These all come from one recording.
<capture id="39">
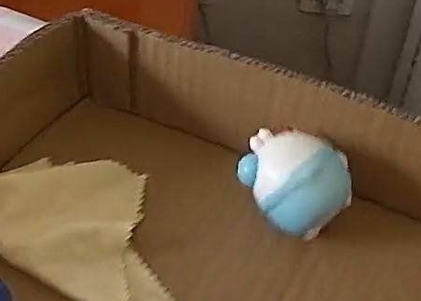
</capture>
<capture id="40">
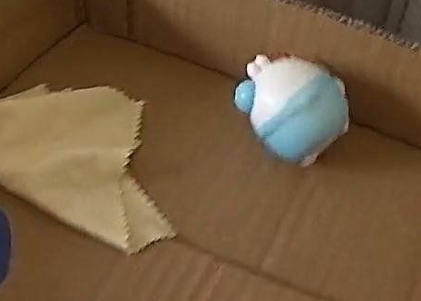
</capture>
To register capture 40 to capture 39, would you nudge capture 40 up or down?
down
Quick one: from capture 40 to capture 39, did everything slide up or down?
down
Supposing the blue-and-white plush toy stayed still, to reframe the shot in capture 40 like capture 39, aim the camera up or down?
up
